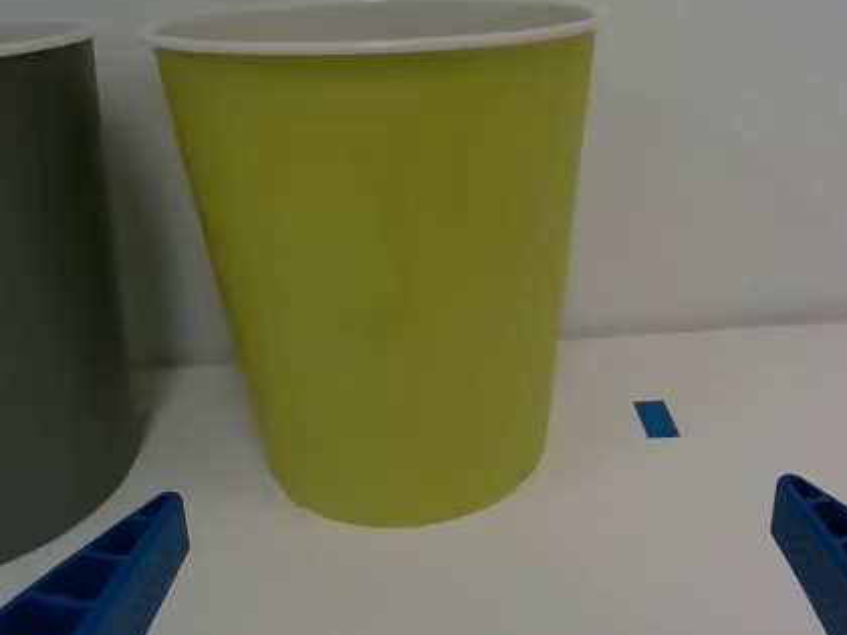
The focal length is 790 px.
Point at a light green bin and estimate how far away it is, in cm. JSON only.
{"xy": [384, 257], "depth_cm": 31.6}
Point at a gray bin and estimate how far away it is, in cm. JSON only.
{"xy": [51, 277], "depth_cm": 33.9}
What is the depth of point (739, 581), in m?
0.346
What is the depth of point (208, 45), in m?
0.283
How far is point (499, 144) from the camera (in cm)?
30.7
